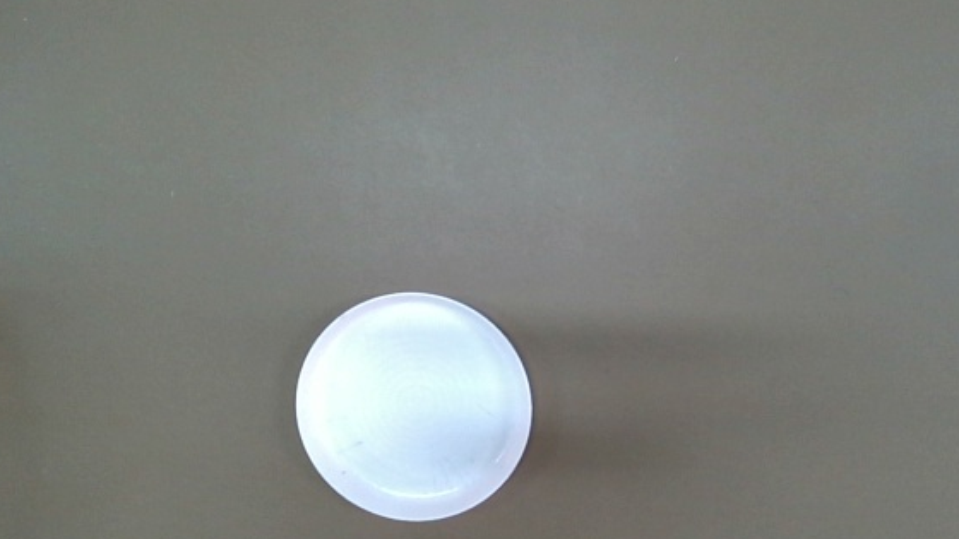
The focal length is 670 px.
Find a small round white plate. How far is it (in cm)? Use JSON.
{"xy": [411, 390], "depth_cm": 53.6}
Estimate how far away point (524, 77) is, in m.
0.50
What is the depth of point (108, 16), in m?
0.50
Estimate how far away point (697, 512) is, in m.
0.55
